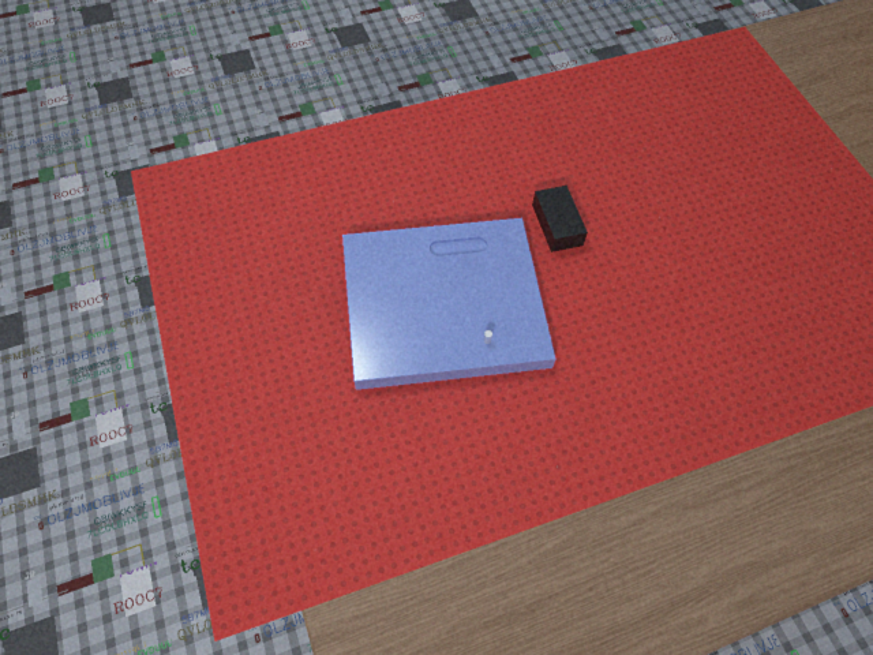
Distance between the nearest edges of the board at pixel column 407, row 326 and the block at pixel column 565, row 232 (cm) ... 2
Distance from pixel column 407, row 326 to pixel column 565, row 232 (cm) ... 16
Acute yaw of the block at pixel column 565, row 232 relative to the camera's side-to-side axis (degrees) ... 76
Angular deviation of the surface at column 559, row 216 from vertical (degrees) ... 90
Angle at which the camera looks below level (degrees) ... 61
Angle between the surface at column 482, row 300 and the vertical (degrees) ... 90
